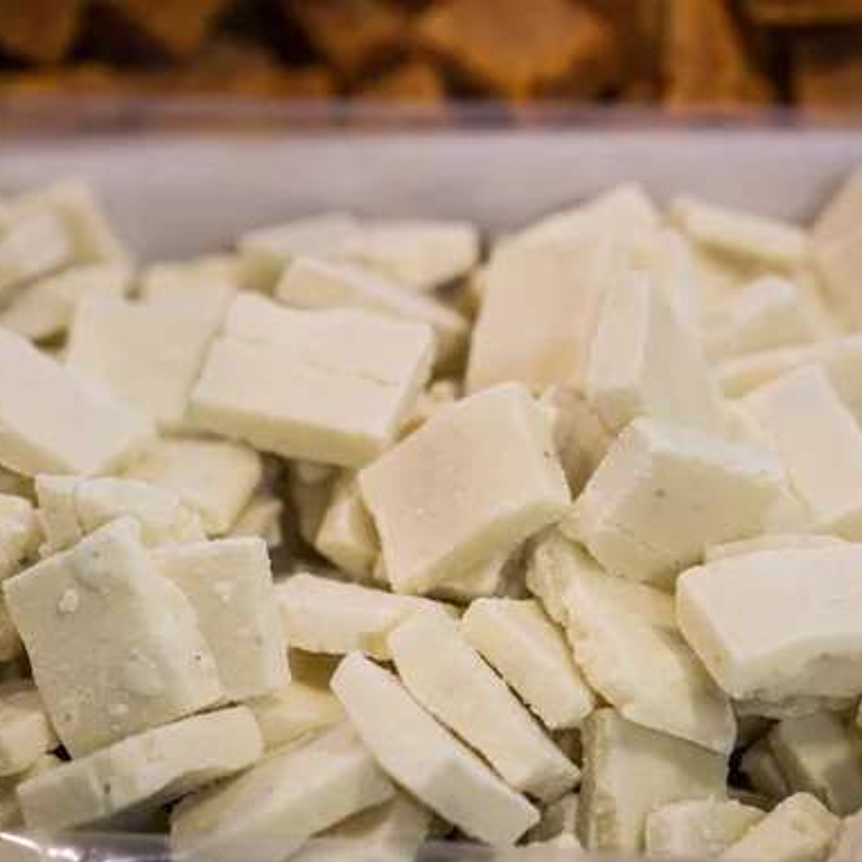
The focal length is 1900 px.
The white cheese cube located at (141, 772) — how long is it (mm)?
36 millimetres

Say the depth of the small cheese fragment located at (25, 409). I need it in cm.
31.1 centimetres

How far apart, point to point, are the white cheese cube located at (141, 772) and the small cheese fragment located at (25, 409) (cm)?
7.0 centimetres

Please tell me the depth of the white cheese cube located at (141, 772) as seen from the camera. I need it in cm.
27.3 centimetres

